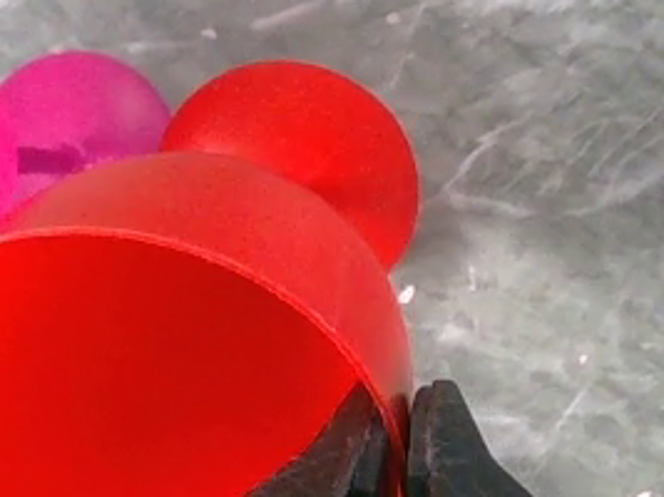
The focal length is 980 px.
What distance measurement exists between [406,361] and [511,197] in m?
0.174

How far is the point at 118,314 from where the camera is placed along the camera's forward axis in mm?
188

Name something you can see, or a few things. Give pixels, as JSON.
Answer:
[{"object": "red wine glass", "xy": [83, 406]}]

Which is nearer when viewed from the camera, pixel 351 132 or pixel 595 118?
pixel 351 132

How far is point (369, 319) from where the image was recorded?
13.6 cm

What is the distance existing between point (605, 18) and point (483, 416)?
0.438 ft

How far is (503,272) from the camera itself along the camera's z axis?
313 mm

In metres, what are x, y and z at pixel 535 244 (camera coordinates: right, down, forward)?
(0.066, -0.001, 0.310)

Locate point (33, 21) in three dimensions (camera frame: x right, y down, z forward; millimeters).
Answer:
(-100, -77, 346)

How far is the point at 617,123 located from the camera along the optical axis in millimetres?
302

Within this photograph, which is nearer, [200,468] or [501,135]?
[200,468]

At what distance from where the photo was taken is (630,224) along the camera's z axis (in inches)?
11.93

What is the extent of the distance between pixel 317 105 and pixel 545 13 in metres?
0.086

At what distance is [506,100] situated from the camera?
310mm

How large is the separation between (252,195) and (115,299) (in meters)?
0.056

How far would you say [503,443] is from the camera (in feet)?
1.036

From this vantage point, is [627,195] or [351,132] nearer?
[351,132]

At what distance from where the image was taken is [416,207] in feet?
0.976
